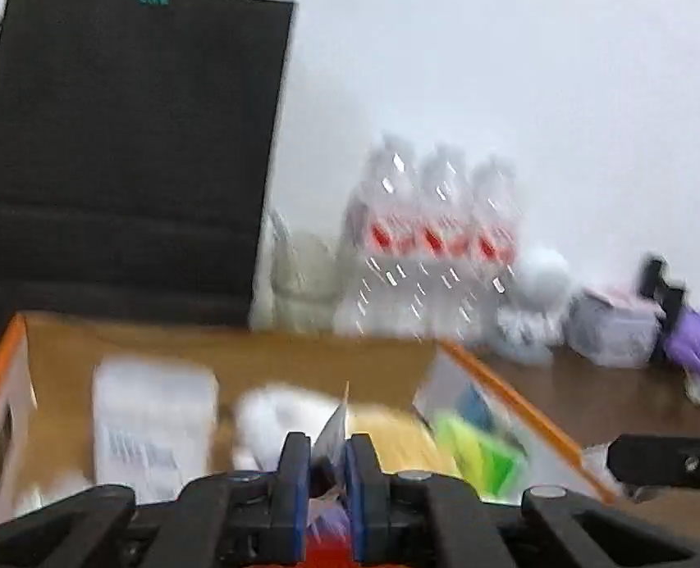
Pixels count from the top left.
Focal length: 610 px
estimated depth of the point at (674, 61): 73.8 cm
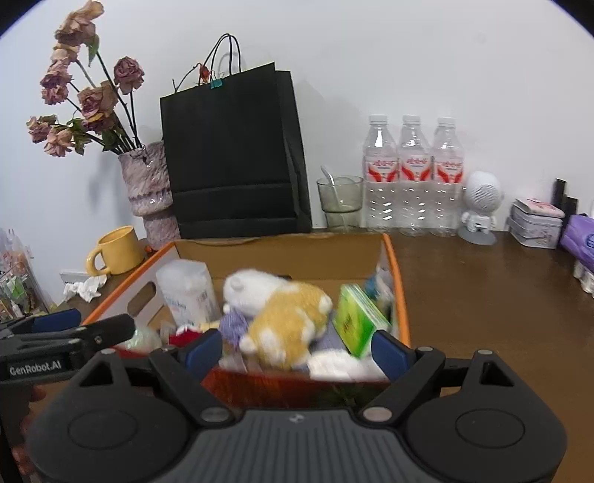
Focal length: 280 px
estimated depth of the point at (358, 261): 37.4 cm
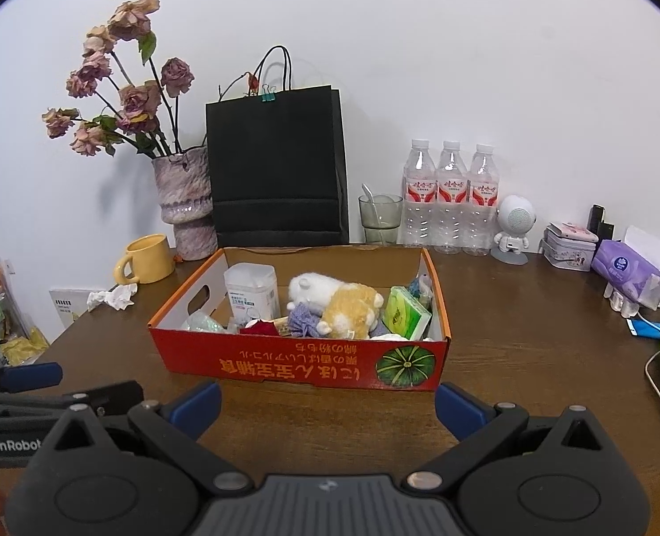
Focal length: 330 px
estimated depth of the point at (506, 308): 45.6 cm
